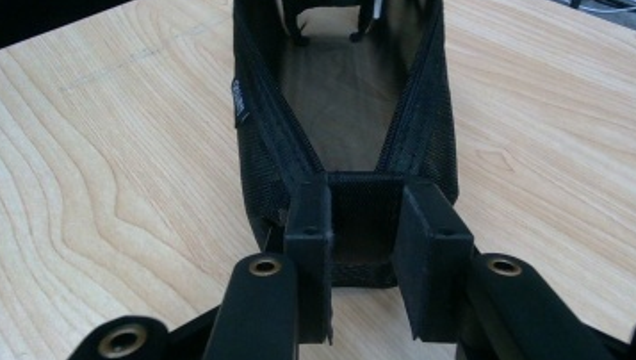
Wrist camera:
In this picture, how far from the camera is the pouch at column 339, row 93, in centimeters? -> approximately 24.2 centimeters
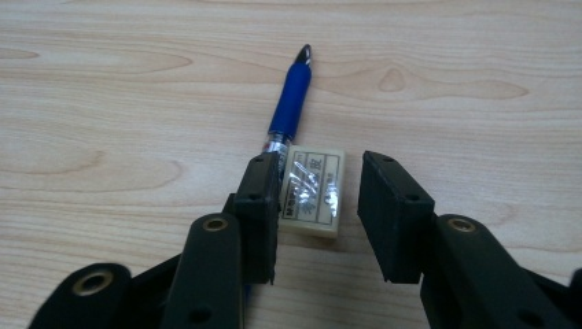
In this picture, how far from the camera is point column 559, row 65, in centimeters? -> approximately 13.7 centimeters
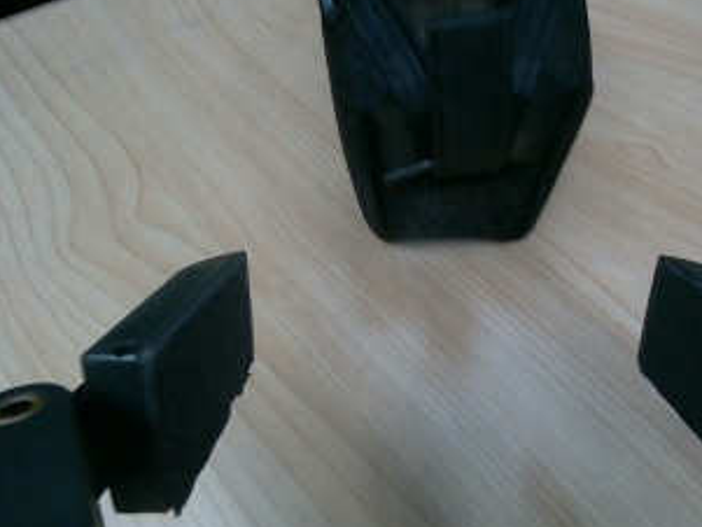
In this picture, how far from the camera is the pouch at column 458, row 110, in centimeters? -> approximately 12.2 centimeters
